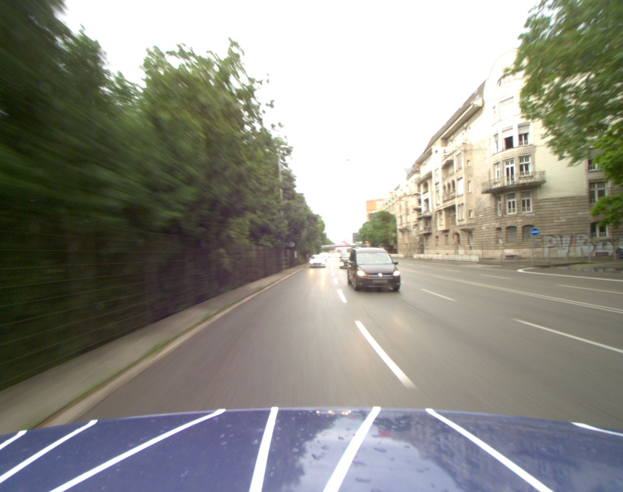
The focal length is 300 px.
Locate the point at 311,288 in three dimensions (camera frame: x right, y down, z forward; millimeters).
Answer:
(-123, 2033, 14354)

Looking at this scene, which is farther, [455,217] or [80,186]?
[455,217]

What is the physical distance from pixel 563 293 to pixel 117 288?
1480cm

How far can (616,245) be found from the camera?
3260 centimetres

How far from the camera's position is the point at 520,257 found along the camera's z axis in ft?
112

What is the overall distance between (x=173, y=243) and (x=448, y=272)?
838 inches

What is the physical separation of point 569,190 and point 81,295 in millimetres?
40942

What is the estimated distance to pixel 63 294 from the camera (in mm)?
4585

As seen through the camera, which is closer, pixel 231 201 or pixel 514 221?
pixel 231 201

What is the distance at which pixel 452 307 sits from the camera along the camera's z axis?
31.1ft

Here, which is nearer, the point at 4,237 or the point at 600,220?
the point at 4,237

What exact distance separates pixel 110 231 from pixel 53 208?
1.22 metres

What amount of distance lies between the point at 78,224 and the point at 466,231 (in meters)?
46.4

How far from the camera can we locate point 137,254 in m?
5.78

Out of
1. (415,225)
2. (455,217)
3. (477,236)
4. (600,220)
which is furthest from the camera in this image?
(415,225)

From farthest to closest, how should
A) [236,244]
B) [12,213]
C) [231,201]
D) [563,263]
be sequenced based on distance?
1. [563,263]
2. [236,244]
3. [231,201]
4. [12,213]

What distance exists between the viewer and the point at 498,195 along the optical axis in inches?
1419

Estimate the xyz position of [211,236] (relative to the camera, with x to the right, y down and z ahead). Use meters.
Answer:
(-3.13, -0.27, 8.88)

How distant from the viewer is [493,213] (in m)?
37.0

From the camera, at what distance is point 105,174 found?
3.84 meters

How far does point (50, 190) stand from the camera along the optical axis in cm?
293

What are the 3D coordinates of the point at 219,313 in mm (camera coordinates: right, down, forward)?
(-2533, 1807, 7765)

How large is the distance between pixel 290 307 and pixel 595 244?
36.3 meters
